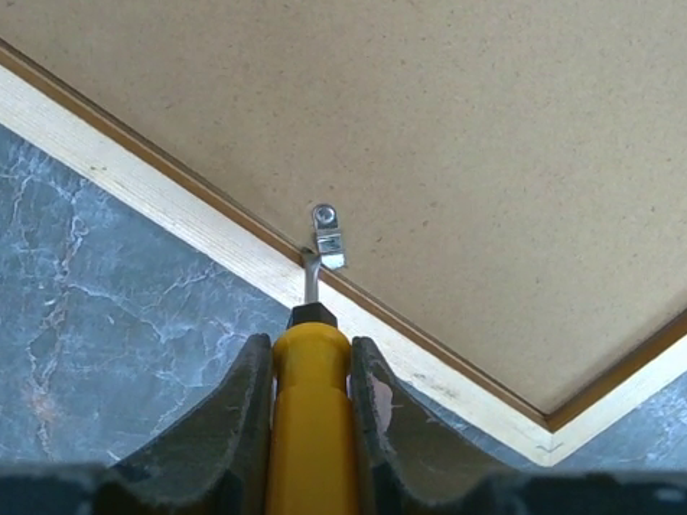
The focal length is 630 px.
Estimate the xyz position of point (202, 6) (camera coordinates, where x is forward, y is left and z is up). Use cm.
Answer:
(16.4, 3.7, 6.6)

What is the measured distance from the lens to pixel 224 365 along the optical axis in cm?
23.7

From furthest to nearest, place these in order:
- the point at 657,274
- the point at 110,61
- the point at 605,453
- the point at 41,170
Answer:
the point at 605,453 > the point at 657,274 > the point at 41,170 > the point at 110,61

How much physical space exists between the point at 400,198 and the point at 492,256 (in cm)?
3.9

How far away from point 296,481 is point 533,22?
0.454 feet

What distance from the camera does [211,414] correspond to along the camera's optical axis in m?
0.095

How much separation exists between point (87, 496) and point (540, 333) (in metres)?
0.212

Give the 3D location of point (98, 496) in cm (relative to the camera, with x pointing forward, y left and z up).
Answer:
(3.3, 1.3, -1.3)

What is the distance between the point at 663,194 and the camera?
20.1 cm

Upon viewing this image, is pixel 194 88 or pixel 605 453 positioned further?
pixel 605 453

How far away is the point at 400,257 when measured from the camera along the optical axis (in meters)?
0.206

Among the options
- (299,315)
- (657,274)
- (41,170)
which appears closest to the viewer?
(299,315)

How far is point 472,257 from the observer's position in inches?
8.20

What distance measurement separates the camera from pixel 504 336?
0.741 feet

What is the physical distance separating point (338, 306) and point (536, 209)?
0.233 ft

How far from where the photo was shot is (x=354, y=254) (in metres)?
0.205

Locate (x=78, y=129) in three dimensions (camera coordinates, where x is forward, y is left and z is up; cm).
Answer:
(17.4, 7.5, 3.6)

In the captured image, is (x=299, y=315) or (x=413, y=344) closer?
(x=299, y=315)

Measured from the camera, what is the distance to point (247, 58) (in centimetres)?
17.1

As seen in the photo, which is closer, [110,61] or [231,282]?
[110,61]

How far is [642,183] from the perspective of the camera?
0.653 ft

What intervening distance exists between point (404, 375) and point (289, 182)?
8.3 cm

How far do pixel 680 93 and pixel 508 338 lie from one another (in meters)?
0.096
